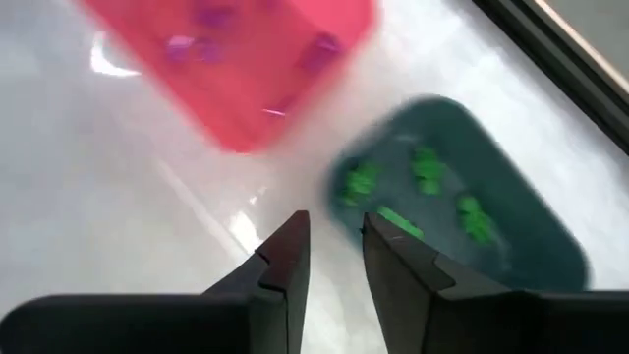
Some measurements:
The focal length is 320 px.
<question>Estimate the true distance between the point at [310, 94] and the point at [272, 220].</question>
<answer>Approx. 10.0 centimetres</answer>
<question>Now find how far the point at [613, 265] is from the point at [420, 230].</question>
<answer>Approx. 14.8 centimetres</answer>
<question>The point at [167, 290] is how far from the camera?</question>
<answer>Approx. 24.2 centimetres</answer>
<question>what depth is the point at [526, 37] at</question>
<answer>Approx. 23.7 centimetres</answer>
